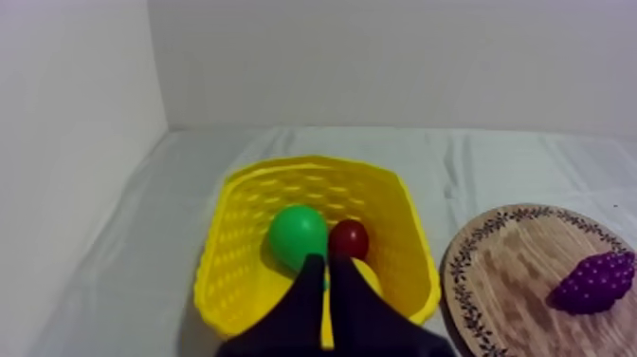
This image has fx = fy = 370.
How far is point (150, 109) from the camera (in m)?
0.619
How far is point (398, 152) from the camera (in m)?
0.591
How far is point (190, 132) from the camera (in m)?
0.691
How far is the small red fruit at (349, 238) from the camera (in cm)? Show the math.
Real size ≈ 4.3 cm
Edges: (328, 237), (368, 240)
Apparent size = √((368 - 328)² + (240 - 237)²) = 40 px
Distance = focal length · real size / apparent size = 370 · 4.3 / 40 = 39.8 cm
